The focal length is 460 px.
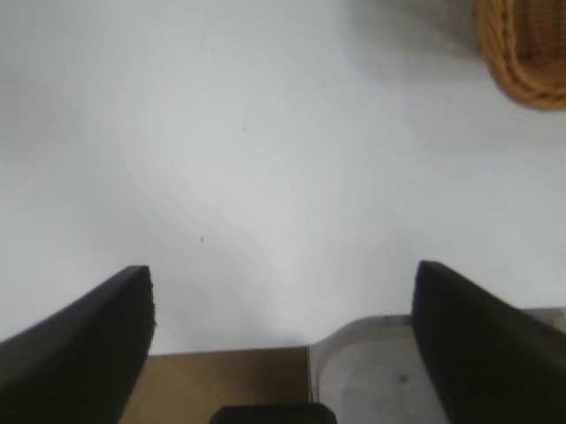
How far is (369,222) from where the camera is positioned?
360 mm

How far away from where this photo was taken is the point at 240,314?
36.7 cm

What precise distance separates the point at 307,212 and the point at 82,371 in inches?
10.97

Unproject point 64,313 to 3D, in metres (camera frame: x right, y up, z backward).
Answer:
(-0.045, -0.023, -0.092)

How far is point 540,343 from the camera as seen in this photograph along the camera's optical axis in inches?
3.06

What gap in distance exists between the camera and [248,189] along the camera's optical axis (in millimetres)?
352

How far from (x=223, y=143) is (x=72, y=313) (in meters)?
0.263

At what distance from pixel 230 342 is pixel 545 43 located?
1.069 ft

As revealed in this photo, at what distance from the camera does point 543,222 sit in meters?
0.369

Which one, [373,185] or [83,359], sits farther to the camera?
[373,185]

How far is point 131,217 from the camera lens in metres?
0.352

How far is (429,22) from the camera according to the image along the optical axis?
0.340m

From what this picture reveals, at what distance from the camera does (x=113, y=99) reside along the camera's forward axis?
0.338m

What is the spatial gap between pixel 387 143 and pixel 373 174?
2.6 cm

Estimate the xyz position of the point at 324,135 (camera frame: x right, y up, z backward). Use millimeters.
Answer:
(27, 49, -349)

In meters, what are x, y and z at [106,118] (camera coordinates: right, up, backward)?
(-0.135, 0.060, -0.340)

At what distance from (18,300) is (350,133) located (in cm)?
28.8

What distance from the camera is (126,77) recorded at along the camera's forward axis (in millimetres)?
336

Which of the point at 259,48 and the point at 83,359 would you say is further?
the point at 259,48

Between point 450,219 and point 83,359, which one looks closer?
point 83,359

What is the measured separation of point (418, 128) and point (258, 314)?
19.3 centimetres
